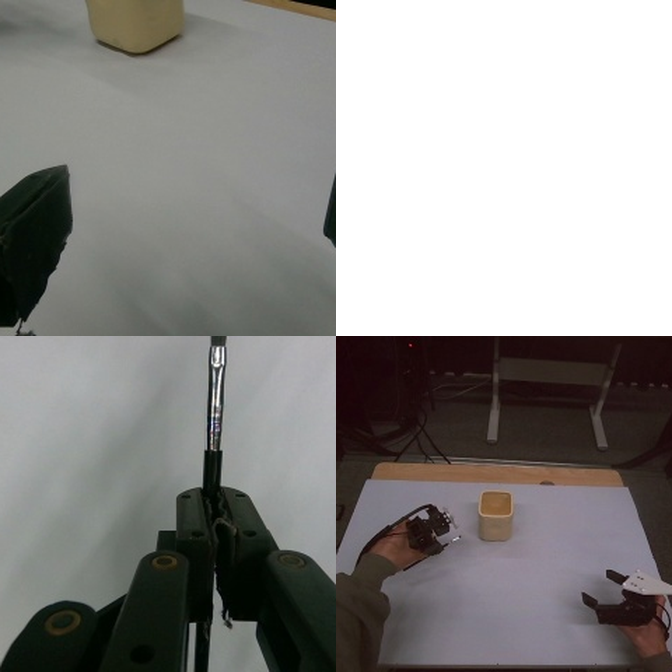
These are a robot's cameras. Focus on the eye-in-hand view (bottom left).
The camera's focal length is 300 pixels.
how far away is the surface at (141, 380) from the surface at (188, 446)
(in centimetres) 4.4 centimetres
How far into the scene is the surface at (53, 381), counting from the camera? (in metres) 0.177 metres
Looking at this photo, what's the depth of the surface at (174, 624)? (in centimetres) 5.4 centimetres
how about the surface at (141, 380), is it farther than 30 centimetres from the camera no
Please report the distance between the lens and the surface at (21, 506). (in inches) 7.3 inches
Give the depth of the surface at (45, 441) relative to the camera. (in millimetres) 181 millimetres
